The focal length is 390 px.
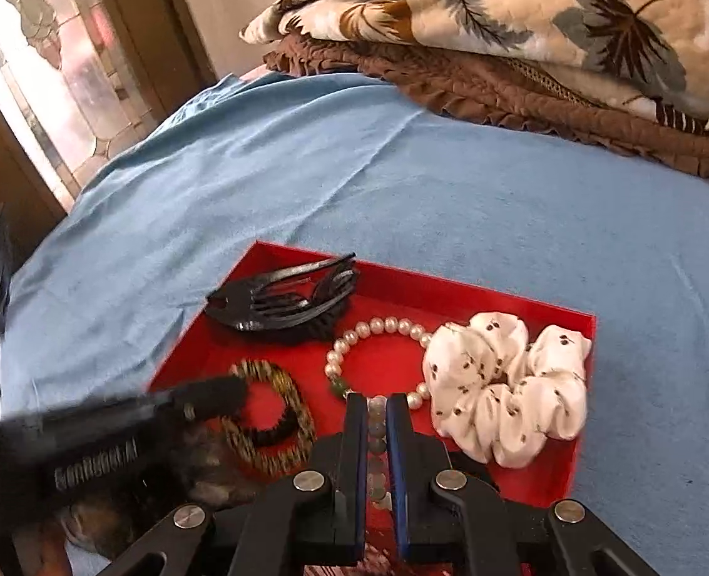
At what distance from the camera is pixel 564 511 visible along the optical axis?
2.31 inches

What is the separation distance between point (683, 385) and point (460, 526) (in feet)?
0.715

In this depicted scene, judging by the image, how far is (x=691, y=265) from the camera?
222 mm

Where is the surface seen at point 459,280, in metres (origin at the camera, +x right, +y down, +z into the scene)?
(0.074, -0.006, 0.264)

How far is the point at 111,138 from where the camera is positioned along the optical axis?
2.705ft

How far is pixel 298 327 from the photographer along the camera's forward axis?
9.34 inches

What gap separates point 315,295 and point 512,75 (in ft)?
1.144

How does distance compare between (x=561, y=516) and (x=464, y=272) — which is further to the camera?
(x=464, y=272)

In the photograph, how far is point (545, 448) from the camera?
170mm

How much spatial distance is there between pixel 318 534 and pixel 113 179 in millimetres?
630

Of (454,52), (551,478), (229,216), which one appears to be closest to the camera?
(551,478)

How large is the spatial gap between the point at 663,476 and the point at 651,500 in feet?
0.054

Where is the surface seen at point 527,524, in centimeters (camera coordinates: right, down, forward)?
(3.5, 4.8, 6.1)

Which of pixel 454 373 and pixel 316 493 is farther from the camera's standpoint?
pixel 454 373

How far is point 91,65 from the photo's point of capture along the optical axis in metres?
0.687

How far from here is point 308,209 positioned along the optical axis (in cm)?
34.8

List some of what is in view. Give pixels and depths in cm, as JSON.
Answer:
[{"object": "leaf-print blanket", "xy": [596, 16], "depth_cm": 24.4}]

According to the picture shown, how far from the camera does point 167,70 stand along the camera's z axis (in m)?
0.873
